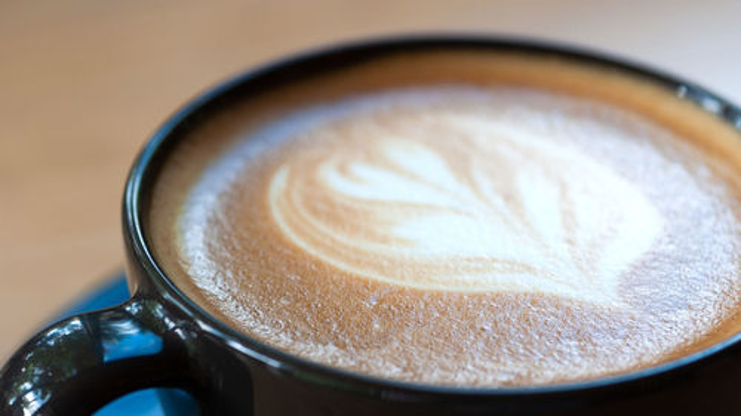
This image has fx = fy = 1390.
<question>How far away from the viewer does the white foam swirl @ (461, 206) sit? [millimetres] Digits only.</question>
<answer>191</answer>
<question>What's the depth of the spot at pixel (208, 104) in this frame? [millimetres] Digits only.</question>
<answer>207</answer>
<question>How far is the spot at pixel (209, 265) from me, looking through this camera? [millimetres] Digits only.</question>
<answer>177</answer>
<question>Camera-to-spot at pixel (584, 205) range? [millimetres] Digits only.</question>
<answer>190</answer>
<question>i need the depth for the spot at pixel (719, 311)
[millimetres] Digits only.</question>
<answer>169</answer>
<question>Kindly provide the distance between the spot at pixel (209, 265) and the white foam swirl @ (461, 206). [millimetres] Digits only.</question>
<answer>37</answer>
